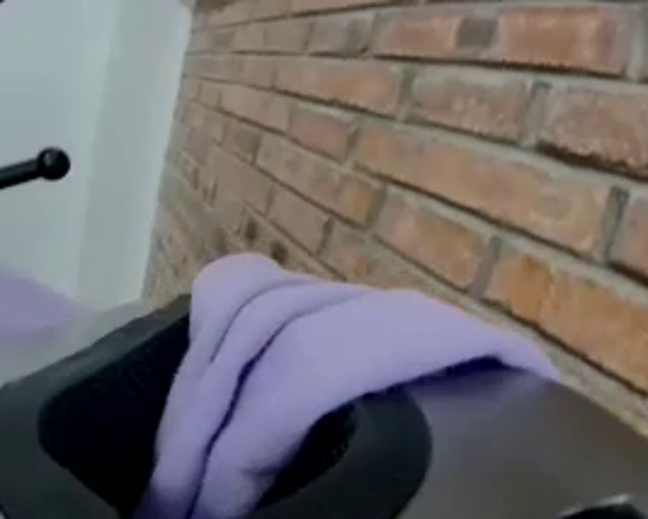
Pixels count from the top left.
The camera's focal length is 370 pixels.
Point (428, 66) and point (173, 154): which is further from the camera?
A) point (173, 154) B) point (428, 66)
A

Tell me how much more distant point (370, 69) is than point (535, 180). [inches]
4 inches

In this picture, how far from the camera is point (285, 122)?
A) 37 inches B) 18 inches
B

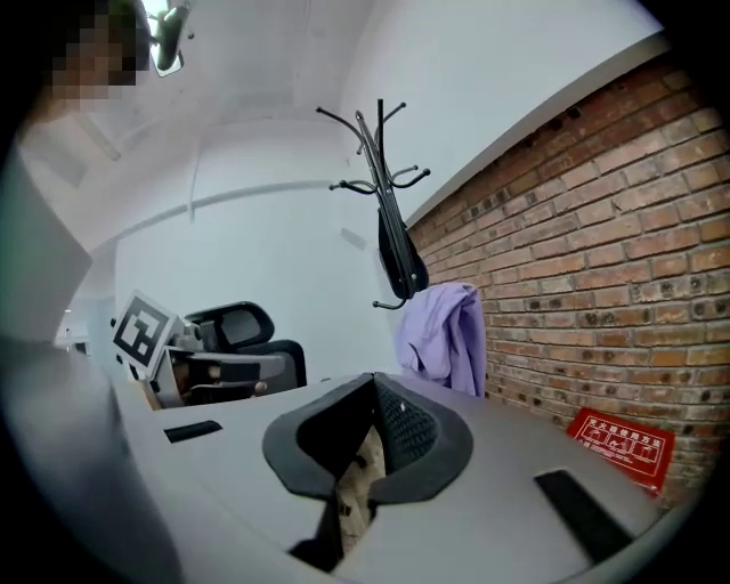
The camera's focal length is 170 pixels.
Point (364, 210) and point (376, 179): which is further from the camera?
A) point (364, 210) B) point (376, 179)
A

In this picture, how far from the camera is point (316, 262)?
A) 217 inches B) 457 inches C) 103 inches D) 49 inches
D

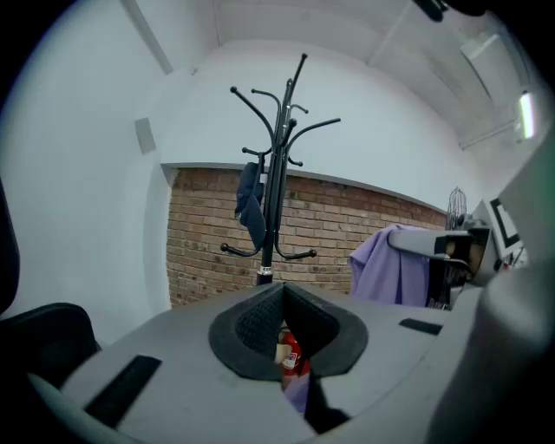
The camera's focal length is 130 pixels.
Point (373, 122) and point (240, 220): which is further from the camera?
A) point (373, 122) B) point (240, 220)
A

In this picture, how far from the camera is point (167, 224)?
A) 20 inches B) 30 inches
B

